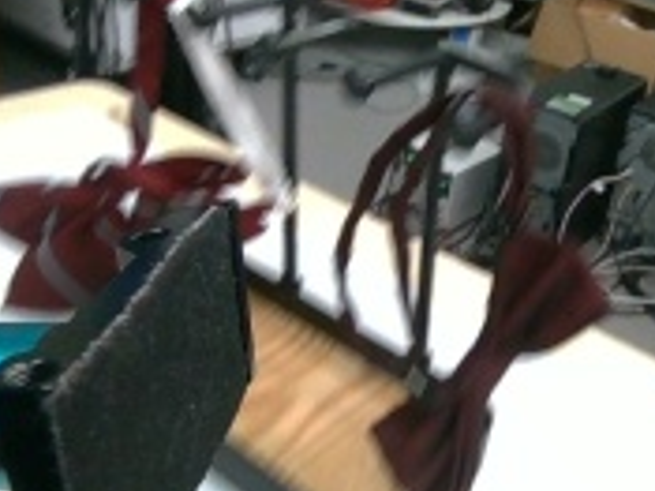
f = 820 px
Tell me which of the spot at pixel (278, 174) and the spot at pixel (503, 73) sits nearer to the lens. Tell me briefly.
The spot at pixel (503, 73) is nearer the lens.
which one closer to camera, the spot at pixel (398, 20) or the necktie at (95, 226)? Tell me briefly.
The necktie at (95, 226) is closer.
Not the pixel distance, the real one: how far is the spot at pixel (278, 174) from the spot at pixel (503, 73)? In centimeters, please. Tell me briefly.
15 cm
So is the spot at pixel (619, 294) further from the camera than 69 cm, would you say? (Y/N)
Y
Depth check: which is nearer the camera, the spot at pixel (417, 103) or the spot at pixel (376, 376)? Tell me briefly.
The spot at pixel (376, 376), by the look of it.
From where this photo was taken, how far away is the spot at pixel (645, 444)? In centimeters, please. Tell me briefly.
The camera is 40 cm from the spot at pixel (645, 444).
Please compute the straight-line distance between the spot at pixel (645, 444) and the necktie at (95, 226). In centimeters, please. Tell me briefly.
30 cm
Between the spot at pixel (398, 20) and the spot at pixel (619, 294), what's the distance? In centimeters, please. Tell me briefly.
They're about 149 cm apart.
